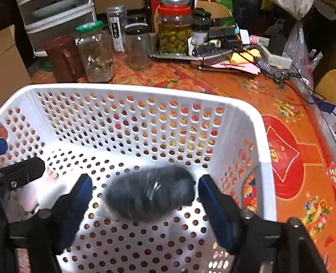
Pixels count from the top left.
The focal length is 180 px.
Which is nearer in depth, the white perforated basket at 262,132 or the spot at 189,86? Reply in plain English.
Of the white perforated basket at 262,132 and the spot at 189,86, the lower depth value goes to the white perforated basket at 262,132.
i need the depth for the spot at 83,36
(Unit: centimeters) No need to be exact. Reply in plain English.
The spot at 83,36 is at a depth of 31 centimeters.
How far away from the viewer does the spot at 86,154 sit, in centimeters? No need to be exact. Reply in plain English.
The range from the camera to the spot at 86,154 is 26 centimeters.
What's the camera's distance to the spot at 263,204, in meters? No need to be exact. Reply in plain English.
The spot at 263,204 has a depth from the camera of 0.10 meters.
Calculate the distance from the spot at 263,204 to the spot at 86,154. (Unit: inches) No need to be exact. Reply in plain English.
In the real scene, the spot at 263,204 and the spot at 86,154 are separated by 10 inches, point to point.
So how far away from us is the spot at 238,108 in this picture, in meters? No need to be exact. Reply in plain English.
The z-distance from the camera to the spot at 238,108 is 0.16 meters.
